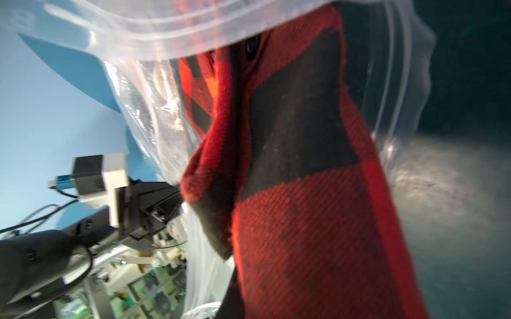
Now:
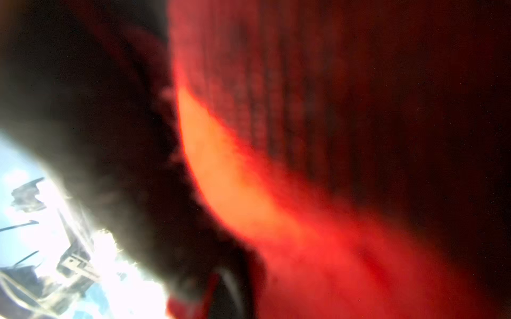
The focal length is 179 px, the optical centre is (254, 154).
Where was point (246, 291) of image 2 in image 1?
on the gripper
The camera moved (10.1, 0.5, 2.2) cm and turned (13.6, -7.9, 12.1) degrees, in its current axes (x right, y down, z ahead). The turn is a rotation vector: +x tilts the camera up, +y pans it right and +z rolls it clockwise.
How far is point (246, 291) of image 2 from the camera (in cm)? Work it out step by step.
Match in image 1: it moves with the camera, so can't triangulate
Depth: about 6.3 cm
